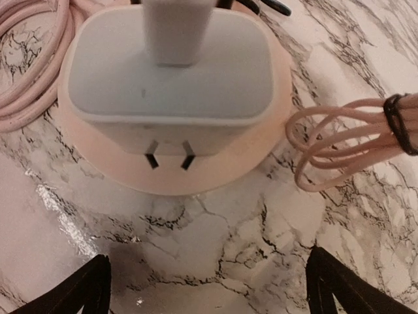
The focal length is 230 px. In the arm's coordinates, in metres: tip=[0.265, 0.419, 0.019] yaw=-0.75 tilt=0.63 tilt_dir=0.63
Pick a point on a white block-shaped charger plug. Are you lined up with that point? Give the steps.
White block-shaped charger plug: pixel (170, 72)
Spot straight below the gripper: (203, 263)
Offset right in the picture ≈ -0.016 m
Offset up in the picture ≈ 0.058 m
Picture right, in the arm's axes = (cos(yaw), sin(yaw)) = (cos(-0.75), sin(-0.75)) = (0.732, -0.682)
Picture up, in the arm's axes = (-sin(yaw), cos(yaw)) = (0.682, 0.732)
Move = offset right · picture right + offset up · picture up = -0.016 · (0.732, -0.682) + 0.058 · (0.682, 0.732) = (0.028, 0.053) m
Target = tip + move = (0.265, 0.419) + (0.028, 0.053) = (0.293, 0.472) m
Distance to move = √(0.028² + 0.053²) = 0.060 m
Lined up (within 0.02 m)? 0.060 ≥ 0.02, so no
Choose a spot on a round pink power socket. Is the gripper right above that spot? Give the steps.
Round pink power socket: pixel (264, 140)
Spot straight below the gripper: (203, 263)
Offset right in the picture ≈ 0.020 m
Offset up in the picture ≈ 0.055 m
Picture right, in the arm's axes = (cos(yaw), sin(yaw)) = (cos(-0.75), sin(-0.75)) = (0.732, -0.682)
Picture up, in the arm's axes = (-sin(yaw), cos(yaw)) = (0.682, 0.732)
Move = offset right · picture right + offset up · picture up = 0.020 · (0.732, -0.682) + 0.055 · (0.682, 0.732) = (0.052, 0.027) m
Target = tip + move = (0.265, 0.419) + (0.052, 0.027) = (0.317, 0.446) m
Distance to move = √(0.052² + 0.027²) = 0.059 m
Lined up (within 0.02 m)? 0.059 ≥ 0.02, so no
